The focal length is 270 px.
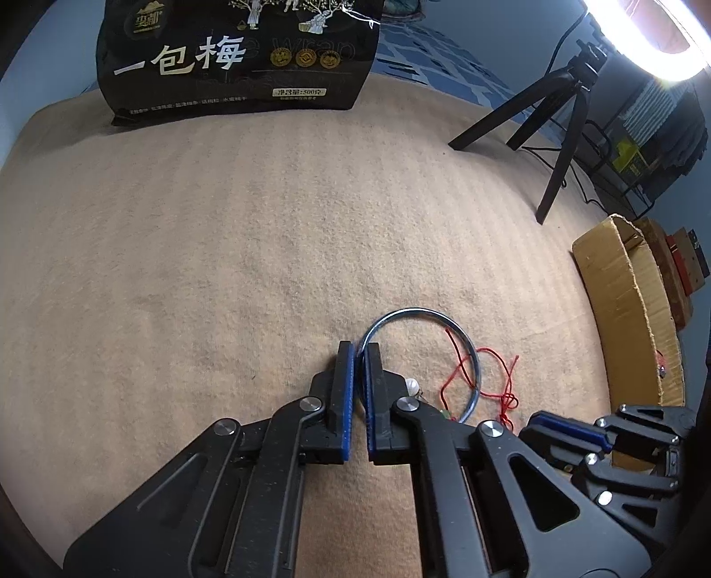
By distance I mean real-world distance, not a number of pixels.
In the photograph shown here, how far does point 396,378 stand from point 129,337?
0.412ft

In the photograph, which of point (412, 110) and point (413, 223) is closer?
point (413, 223)

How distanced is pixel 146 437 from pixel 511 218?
0.29 metres

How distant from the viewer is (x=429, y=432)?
0.07m

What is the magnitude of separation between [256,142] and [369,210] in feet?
0.33

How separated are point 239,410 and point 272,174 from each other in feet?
0.46

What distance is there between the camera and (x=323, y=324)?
0.422 ft

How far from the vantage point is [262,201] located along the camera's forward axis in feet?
0.49

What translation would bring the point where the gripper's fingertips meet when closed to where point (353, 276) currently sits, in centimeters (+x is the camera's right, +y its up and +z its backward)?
(-0.2, 3.7, -1.4)

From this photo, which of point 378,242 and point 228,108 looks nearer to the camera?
point 378,242

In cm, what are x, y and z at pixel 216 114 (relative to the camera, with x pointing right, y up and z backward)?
(-12.0, 14.2, -18.0)

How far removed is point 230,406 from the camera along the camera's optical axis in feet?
0.33

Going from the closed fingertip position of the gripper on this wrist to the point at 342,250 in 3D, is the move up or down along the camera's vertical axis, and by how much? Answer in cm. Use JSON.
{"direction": "up", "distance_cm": 5.1}

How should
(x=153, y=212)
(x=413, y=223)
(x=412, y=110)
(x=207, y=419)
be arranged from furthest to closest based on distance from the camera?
1. (x=412, y=110)
2. (x=413, y=223)
3. (x=153, y=212)
4. (x=207, y=419)

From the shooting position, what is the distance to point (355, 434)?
109 millimetres

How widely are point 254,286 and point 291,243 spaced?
0.103 ft

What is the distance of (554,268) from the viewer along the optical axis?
0.663ft

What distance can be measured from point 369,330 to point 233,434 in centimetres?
8.2

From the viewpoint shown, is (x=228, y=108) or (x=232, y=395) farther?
(x=228, y=108)

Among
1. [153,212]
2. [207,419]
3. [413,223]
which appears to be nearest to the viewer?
[207,419]

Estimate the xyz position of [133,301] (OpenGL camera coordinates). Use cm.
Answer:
(-11.3, -1.1, -10.5)

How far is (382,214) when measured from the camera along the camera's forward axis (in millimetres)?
169

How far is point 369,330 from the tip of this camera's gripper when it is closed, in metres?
0.01

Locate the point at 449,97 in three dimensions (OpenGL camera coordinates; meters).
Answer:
(0.128, 0.253, -0.301)

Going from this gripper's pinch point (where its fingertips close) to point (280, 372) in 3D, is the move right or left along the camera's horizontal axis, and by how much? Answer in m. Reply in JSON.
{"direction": "left", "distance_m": 0.034}

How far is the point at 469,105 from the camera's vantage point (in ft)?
1.03

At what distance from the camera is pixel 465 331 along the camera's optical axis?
0.15 meters
